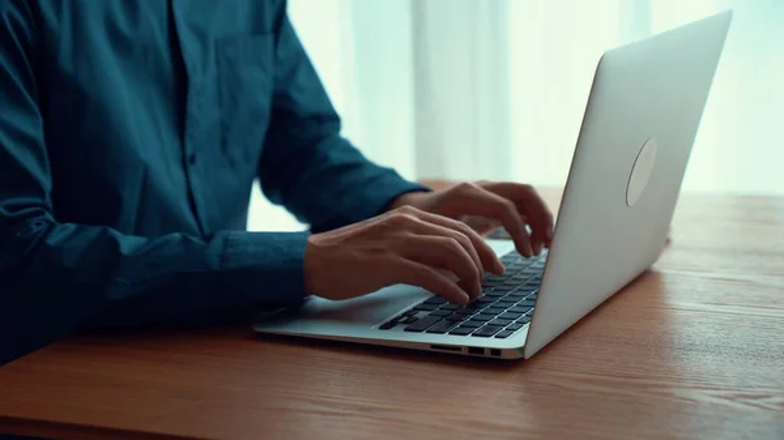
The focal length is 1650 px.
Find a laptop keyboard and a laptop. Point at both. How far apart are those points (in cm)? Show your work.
Laptop keyboard: pixel (485, 308), depth ≈ 145.5 cm
Laptop: pixel (587, 218), depth ≈ 136.2 cm
Difference across the image ≈ 11.2 cm
Depth difference = 145.5 - 136.2 = 9.3 cm
Total distance = √(difference across the image² + depth difference²) = √(11.2² + 9.3²) = 14.6 cm
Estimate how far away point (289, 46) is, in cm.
195.1
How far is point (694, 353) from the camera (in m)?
1.355
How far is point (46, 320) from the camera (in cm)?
144.5
